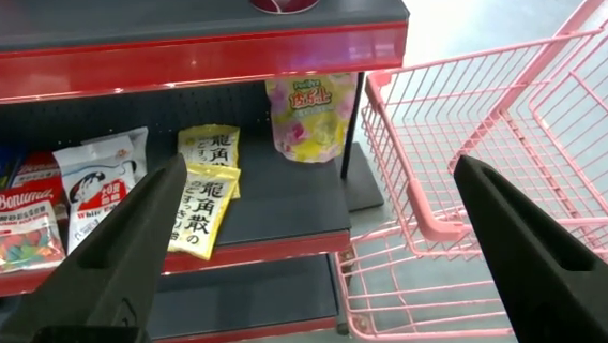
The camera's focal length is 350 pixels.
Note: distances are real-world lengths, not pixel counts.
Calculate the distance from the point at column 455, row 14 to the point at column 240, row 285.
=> The distance separating the point at column 455, row 14 and the point at column 240, row 285 is roughly 210.5 centimeters.
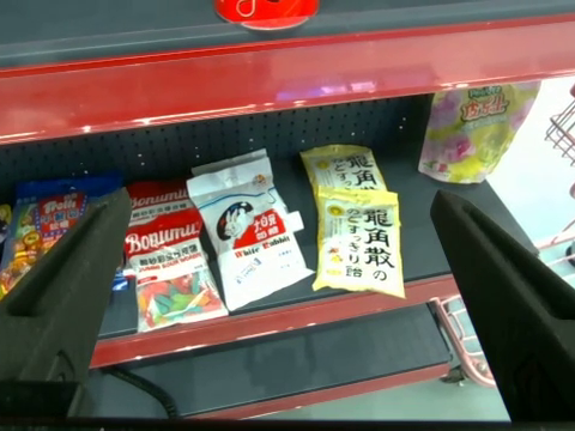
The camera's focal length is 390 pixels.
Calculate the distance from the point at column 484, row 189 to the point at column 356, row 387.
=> The distance separating the point at column 484, row 189 and the point at column 356, row 387 is roughly 50.6 centimeters.
